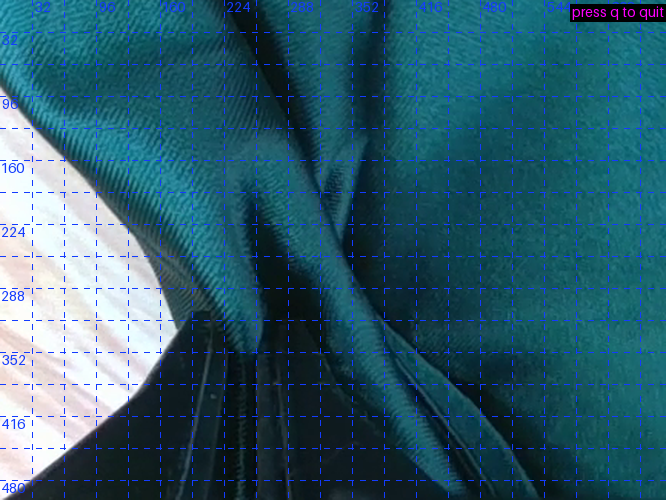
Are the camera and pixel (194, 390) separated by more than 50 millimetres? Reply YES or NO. YES
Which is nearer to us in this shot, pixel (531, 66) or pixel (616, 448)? pixel (531, 66)
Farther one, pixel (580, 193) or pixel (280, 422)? pixel (580, 193)
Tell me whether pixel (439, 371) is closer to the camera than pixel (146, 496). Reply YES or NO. NO
